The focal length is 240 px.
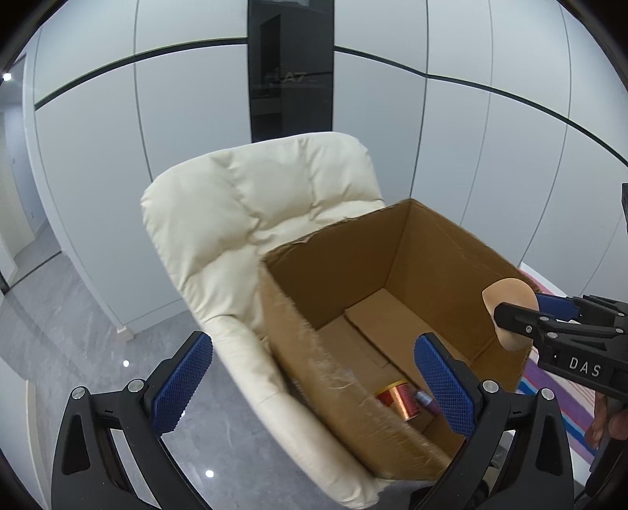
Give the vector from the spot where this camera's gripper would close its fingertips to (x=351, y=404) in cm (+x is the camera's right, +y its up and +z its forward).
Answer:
(3.0, -7.1, 2.9)

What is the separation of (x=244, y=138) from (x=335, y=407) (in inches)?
32.86

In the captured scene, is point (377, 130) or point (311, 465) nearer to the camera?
point (311, 465)

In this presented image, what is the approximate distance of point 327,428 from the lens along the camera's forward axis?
0.240 metres

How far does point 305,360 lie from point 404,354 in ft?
0.836

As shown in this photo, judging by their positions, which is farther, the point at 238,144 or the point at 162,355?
the point at 162,355

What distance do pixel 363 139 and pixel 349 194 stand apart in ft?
2.378

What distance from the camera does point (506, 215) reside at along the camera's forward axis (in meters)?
1.005

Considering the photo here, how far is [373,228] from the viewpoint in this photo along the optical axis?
35.2 centimetres

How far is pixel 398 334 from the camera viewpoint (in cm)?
41.9

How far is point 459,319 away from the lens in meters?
0.374

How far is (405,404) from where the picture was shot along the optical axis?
0.273 m

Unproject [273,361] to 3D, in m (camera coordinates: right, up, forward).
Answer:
(-0.052, -0.130, 0.305)

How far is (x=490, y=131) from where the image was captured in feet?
2.876

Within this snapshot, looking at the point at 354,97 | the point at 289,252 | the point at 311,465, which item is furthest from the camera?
the point at 354,97

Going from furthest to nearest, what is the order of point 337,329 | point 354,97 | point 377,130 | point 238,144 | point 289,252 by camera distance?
point 377,130 → point 354,97 → point 238,144 → point 337,329 → point 289,252

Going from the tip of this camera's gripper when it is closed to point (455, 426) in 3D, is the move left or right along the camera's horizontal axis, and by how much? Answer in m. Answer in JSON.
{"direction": "right", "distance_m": 0.050}

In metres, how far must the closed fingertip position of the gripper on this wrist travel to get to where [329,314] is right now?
0.292

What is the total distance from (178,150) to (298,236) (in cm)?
52.6

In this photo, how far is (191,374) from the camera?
0.267 ft

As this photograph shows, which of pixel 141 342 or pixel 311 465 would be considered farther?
pixel 141 342

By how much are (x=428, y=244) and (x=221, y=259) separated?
348mm

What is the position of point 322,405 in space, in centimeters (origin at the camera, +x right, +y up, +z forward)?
(1.1, -14.7, 22.1)

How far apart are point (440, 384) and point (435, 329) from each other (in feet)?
1.353

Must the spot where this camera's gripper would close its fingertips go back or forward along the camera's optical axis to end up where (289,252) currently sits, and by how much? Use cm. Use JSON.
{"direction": "forward", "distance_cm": 13.8}

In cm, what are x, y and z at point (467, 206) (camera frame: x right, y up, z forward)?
(94.4, 35.7, 121.1)

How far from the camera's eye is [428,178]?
4.501 feet
